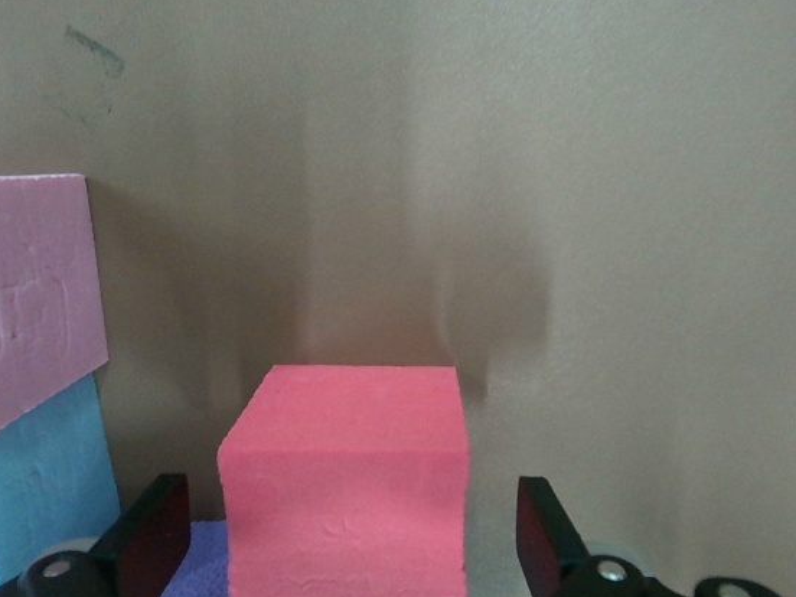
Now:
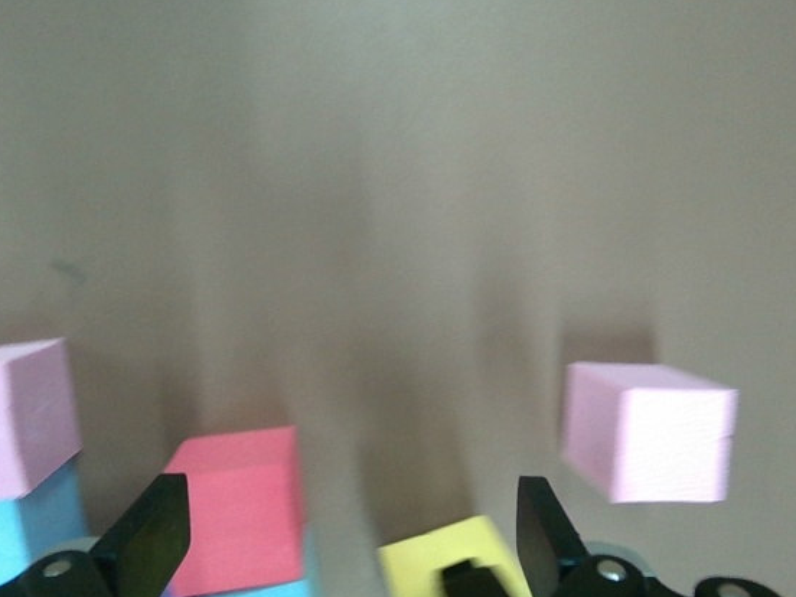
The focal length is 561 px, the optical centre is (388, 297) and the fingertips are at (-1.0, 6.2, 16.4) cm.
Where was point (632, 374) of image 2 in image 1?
out of view
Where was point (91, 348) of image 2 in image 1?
[132, 194]
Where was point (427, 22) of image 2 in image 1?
out of view
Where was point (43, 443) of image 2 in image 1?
[27, 348]
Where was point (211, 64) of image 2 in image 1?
out of view
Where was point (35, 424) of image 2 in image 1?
[8, 313]
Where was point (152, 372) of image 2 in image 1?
[228, 244]
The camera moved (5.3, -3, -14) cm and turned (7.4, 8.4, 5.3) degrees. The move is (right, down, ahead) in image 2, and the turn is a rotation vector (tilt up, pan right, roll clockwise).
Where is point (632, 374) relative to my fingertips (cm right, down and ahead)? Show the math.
Same point in image 1: out of view, so can't triangulate
Estimated depth ~ 32.4 cm
Right of the camera = (x - centre x) * depth / focal length = (632 - 388) * 32.4 / 561 = 14.1 cm
Down from the camera = (y - centre y) * depth / focal length = (374 - 297) * 32.4 / 561 = 4.4 cm
Offset = (right, down, depth) - fingertips = (14.1, 4.4, 32.4) - (-1.0, 6.2, 16.4) = (15.1, -1.8, 16.0) cm
Is that point where the fingertips would close? no
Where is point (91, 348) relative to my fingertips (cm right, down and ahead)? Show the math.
Same point in image 1: (132, 194)
Lens distortion: small
With the camera's turn undone = (132, 194) rotated by (-7.4, -8.4, -5.3) degrees = (23, 292)
Parallax in x = 23 - 91 = -68 px
Pixels from centre = 23 - 388 = -365 px
Depth = (focal length * move right - pixels from centre * move ahead) / parallax = (561 * 5.3 - (-365) * (-14)) / (-68) = (2973.3 - 5110) / (-68) = -2136.7 / (-68) = 31.4 cm
Right of the camera = (x - centre x) * depth / focal length = (91 - 388) * 31.4 / 561 = -16.6 cm
Down from the camera = (y - centre y) * depth / focal length = (348 - 297) * 31.4 / 561 = 2.9 cm
Offset = (right, down, depth) - fingertips = (-16.6, 2.9, 31.4) - (-1.0, 6.2, 16.4) = (-15.6, -3.3, 15.0) cm
Is that point where the fingertips would close? no
